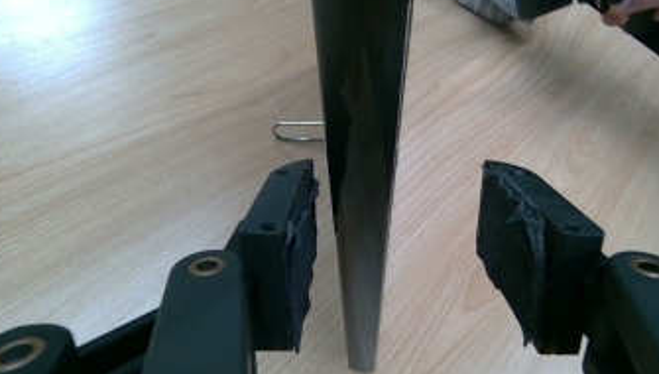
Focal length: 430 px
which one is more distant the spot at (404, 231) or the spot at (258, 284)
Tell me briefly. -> My answer is the spot at (404, 231).
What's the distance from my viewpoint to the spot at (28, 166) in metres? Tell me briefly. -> That's 0.238m.
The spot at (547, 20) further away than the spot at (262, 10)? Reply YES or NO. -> YES.
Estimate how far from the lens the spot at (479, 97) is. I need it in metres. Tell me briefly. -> Estimated at 0.367m.
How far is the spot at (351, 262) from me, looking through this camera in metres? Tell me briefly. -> That's 0.111m.
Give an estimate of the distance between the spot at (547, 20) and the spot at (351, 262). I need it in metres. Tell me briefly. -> Approximately 0.488m.
